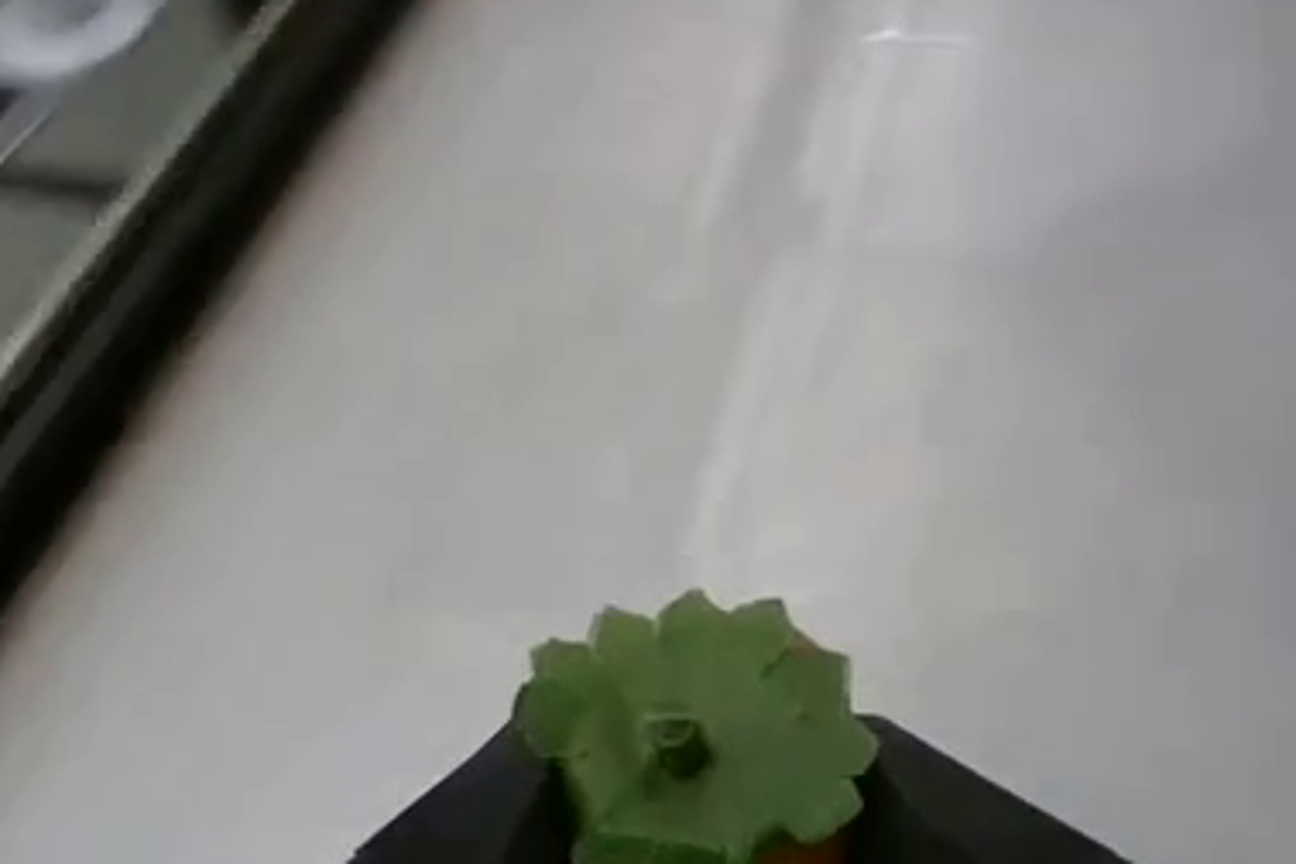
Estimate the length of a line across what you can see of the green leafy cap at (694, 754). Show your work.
True span ≈ 2.5 cm
Edge pixels: (575, 798), (849, 699)
Span in the image = √((849 − 575)² + (798 − 699)²) = 291 px
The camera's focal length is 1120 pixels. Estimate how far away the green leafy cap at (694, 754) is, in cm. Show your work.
Depth = focal length × true span / span in the image = 1120 × 2.5 / 291 = 9.6 cm
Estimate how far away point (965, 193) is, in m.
0.253
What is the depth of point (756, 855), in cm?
9.1
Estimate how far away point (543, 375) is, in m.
0.240
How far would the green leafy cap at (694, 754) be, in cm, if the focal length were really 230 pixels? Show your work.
Depth = focal length × true span / span in the image = 230 × 2.5 / 291 = 2.0 cm
